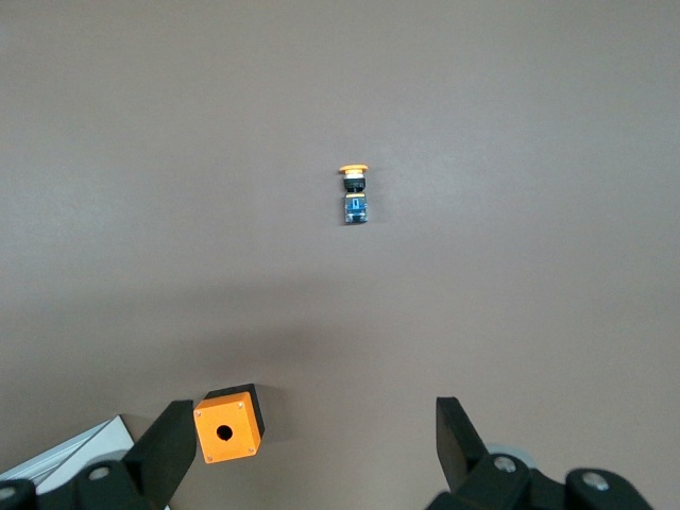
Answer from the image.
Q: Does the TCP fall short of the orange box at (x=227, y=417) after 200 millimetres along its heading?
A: Yes
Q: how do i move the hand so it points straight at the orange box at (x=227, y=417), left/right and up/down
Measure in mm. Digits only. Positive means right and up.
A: (-140, -200)
